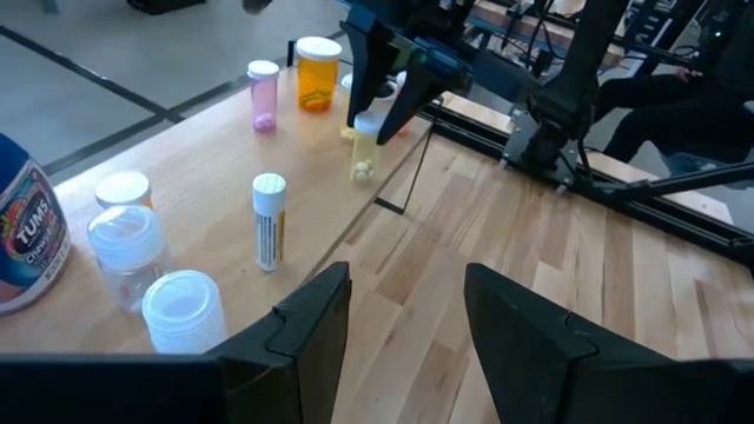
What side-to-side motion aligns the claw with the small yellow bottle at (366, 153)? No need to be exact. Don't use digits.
Left by two centimetres.

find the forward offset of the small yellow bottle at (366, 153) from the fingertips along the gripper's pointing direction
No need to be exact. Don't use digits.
Twenty-seven centimetres.

